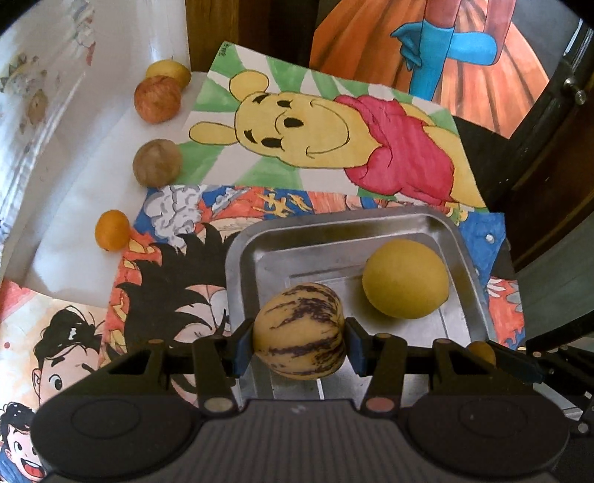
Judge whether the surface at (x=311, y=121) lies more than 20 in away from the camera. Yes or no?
no
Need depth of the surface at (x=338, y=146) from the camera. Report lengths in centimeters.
28.5
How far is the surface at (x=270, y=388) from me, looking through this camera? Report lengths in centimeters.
16.5
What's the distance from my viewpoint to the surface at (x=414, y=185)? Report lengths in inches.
10.7
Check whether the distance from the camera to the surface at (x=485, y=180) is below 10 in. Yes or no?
no
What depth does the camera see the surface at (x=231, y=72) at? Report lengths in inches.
12.0
